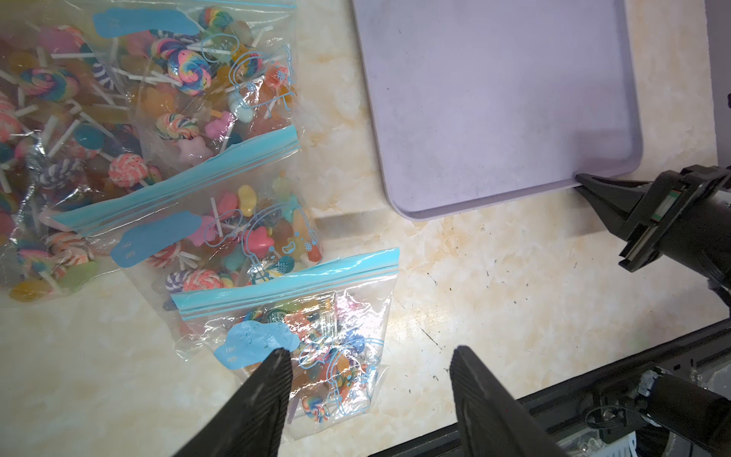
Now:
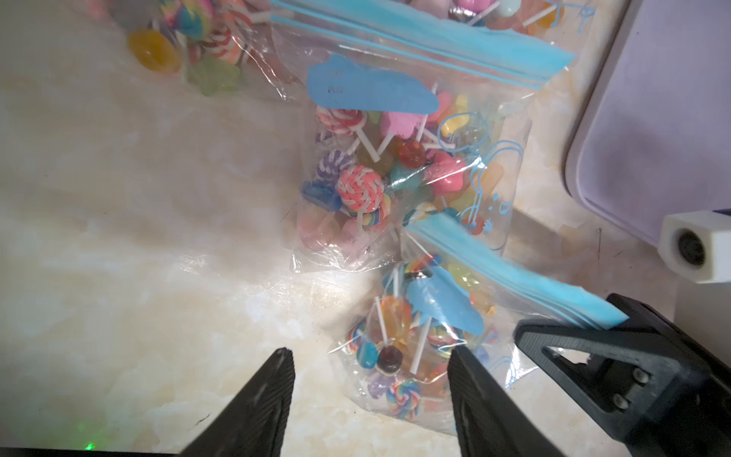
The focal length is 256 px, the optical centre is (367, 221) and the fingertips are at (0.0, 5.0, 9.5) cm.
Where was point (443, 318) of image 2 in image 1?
[286, 342]
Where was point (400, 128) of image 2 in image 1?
[202, 238]
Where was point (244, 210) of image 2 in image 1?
[142, 339]
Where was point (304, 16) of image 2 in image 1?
[102, 222]
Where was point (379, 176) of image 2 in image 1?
[212, 270]
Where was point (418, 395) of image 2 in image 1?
[321, 404]
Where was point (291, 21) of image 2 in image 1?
[97, 228]
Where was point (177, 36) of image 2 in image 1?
[40, 274]
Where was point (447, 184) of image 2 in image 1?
[258, 249]
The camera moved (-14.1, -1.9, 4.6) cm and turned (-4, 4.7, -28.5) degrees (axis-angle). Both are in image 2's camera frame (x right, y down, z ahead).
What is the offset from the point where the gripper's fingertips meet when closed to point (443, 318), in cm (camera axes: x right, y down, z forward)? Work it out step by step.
In image 1: (286, 342)
Lens distortion: small
Corrected for the turn = (286, 342) rotated by (4, -4.7, 28.5) degrees = (220, 267)
Shift in x = 220 - 443 = -223 px
Pixels from centre = 220 - 367 = -147 px
Depth = (focal length * move right - pixels from centre * move ahead) / shift = (256 * (-14.1) - (-147) * 4.6) / (-223) = (-3609.6 - (-676.2)) / (-223) = -2933.4 / (-223) = 13.2 cm
Right of the camera ≈ 3.9 cm
Down from the camera ≈ 4.6 cm
From the fingertips = (right, down, depth) - fingertips = (3.9, 4.6, 13.2) - (0.0, 5.0, 9.5) = (3.9, -0.4, 3.7) cm
Between the fingers? no
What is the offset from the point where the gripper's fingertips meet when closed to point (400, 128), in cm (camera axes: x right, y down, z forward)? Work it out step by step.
In image 1: (202, 238)
Lens distortion: small
Corrected for the turn = (202, 238) rotated by (4, -4.7, 28.5) degrees = (187, 130)
Shift in x = 187 - 400 = -213 px
Pixels from centre = 187 - 367 = -180 px
Depth = (focal length * move right - pixels from centre * move ahead) / shift = (256 * (-14.1) - (-180) * 4.6) / (-213) = (-3609.6 - (-828)) / (-213) = -2781.6 / (-213) = 13.1 cm
Right of the camera ≈ 1.7 cm
Down from the camera ≈ -4.4 cm
From the fingertips = (right, down, depth) - fingertips = (1.7, -4.4, 13.1) - (0.0, 5.0, 9.5) = (1.7, -9.4, 3.6) cm
Between the fingers? no
